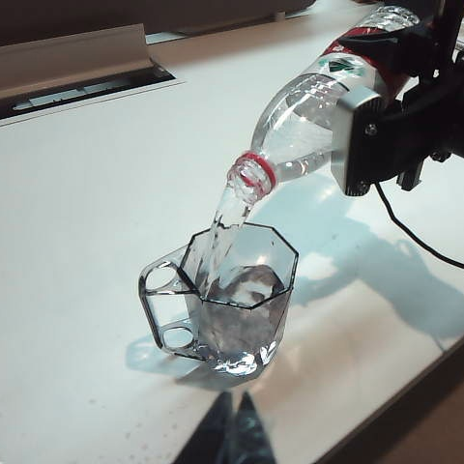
Along the direction of approach, how far does the bottle at (292, 135) lie ahead of the tips? -> 23 centimeters
Could you estimate how far the smoky faceted mug at (232, 329) is from the fingertips of the gripper? -> 20 centimeters
Does the bottle at (292, 135) sit on the left-hand side of the gripper in this picture? (yes/no) -> no
